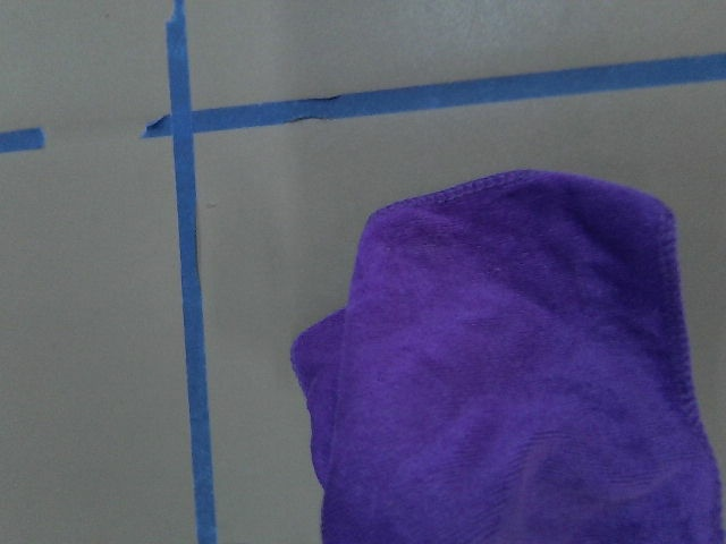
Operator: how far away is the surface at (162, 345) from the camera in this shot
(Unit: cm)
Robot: 24.2 centimeters
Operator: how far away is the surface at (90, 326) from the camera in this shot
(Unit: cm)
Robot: 24.9 centimeters
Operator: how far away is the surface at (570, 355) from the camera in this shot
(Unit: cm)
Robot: 19.9 centimeters
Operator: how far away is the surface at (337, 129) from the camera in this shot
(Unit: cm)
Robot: 22.2 centimeters
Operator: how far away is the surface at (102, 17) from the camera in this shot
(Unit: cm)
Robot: 24.0 centimeters
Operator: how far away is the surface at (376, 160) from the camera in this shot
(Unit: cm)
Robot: 22.0 centimeters
